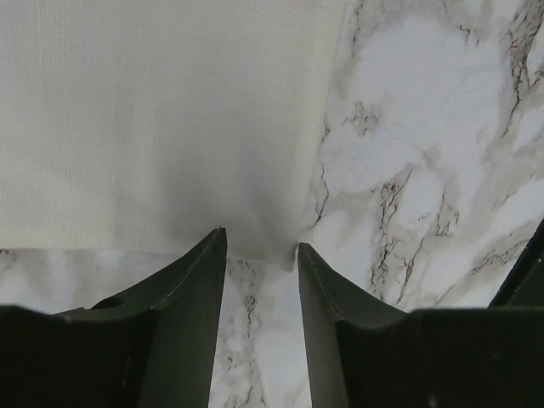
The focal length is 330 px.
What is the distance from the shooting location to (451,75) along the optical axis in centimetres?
15.0

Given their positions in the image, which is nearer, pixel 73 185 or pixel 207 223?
pixel 73 185

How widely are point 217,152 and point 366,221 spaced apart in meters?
0.087

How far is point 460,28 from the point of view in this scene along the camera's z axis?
0.141 meters

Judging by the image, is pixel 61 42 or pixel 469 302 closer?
pixel 61 42

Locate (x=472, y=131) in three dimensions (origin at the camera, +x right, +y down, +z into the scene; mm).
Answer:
(99, -38, 165)

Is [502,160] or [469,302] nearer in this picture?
[502,160]

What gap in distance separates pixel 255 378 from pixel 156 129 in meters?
0.167

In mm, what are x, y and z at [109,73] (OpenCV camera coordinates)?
(-61, -49, 121)

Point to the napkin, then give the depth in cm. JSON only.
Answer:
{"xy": [154, 127], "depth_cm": 13.3}

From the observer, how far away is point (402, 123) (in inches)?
6.12

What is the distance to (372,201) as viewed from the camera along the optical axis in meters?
0.171

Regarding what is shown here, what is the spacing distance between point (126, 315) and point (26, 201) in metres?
0.103

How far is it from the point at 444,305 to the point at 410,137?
5.01 inches

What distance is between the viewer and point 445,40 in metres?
0.142

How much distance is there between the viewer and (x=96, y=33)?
11.5cm

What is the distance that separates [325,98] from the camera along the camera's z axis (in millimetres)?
142

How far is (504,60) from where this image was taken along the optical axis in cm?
15.2
